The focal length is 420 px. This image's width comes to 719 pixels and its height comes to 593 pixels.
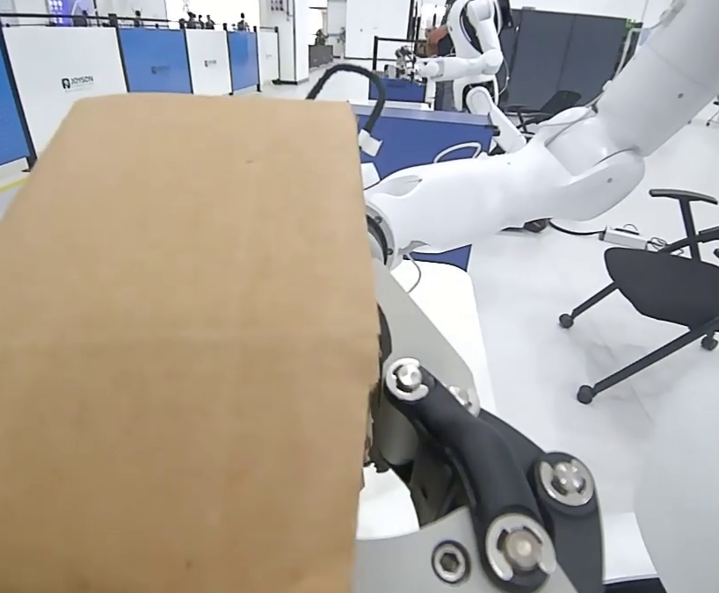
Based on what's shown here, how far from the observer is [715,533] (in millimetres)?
296

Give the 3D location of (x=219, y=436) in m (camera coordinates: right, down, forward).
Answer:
(-0.020, 0.020, 0.060)

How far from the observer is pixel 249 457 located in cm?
5.9

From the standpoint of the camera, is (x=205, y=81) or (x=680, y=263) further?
(x=205, y=81)

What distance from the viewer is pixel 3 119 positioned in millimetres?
2813

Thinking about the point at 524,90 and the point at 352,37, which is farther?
the point at 352,37

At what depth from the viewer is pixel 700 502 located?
1.022 feet

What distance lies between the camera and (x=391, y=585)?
60 millimetres

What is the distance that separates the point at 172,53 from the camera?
4.66 meters

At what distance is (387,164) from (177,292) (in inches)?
62.37

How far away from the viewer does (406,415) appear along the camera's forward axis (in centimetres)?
8.2

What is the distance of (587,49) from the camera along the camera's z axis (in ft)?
16.81

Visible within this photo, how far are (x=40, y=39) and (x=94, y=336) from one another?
4247 mm

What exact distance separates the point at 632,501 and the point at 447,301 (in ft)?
3.04

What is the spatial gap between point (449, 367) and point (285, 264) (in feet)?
0.14

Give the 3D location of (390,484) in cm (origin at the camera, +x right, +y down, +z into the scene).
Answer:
(3.1, 18.7, 42.9)

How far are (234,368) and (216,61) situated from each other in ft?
22.65

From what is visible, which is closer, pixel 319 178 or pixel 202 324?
pixel 202 324

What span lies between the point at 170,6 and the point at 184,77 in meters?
2.51

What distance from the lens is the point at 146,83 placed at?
429.4 centimetres

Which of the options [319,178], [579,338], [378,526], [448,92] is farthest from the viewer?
[448,92]

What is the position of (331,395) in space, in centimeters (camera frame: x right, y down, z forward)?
(-0.4, 1.5, 6.4)

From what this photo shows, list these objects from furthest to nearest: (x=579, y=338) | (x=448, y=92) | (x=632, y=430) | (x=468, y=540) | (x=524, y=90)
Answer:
(x=524, y=90)
(x=448, y=92)
(x=579, y=338)
(x=632, y=430)
(x=468, y=540)
